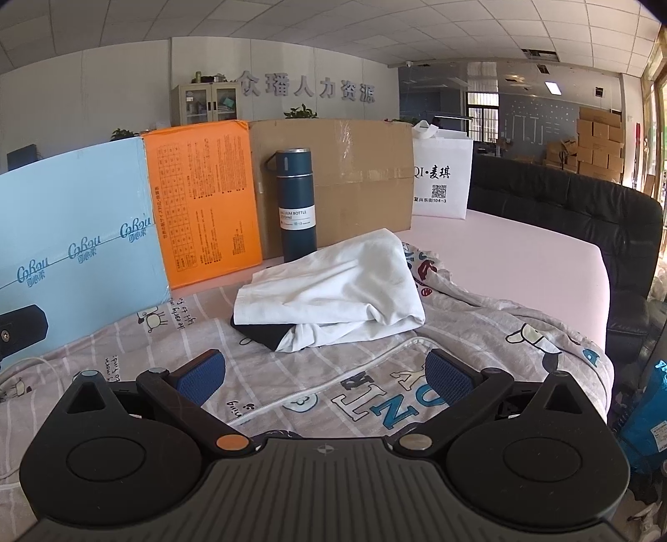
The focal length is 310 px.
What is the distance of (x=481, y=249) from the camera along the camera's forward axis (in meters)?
0.645

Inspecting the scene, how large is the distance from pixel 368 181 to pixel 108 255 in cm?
54.8

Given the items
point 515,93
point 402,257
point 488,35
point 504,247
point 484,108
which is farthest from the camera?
point 484,108

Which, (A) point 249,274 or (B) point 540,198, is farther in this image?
(B) point 540,198

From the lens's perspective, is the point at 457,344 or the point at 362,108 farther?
the point at 362,108

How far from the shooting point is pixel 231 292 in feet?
1.640

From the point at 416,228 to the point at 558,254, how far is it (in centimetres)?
39.3

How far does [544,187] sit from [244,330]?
176.3 centimetres

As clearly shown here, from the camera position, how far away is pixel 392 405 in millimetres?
268

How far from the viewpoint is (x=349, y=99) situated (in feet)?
15.930

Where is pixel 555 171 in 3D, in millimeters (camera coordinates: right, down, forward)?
(1292, -595, 1302)

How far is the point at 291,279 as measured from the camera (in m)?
0.425

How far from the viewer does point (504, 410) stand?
76 millimetres

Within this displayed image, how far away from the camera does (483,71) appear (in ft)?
14.093

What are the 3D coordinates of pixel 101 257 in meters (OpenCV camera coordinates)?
(-0.315, -0.029, 0.364)

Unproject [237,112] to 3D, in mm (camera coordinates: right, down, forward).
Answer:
(-1071, -2088, 3446)

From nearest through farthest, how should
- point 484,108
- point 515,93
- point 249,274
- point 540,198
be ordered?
point 249,274
point 540,198
point 515,93
point 484,108

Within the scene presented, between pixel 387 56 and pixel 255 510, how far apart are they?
20.126ft

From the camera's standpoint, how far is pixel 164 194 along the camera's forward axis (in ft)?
1.525

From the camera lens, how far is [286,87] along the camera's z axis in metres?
4.059

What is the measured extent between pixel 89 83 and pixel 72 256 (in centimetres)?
389.4

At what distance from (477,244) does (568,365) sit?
1.551 ft

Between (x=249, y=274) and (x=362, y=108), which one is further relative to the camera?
(x=362, y=108)
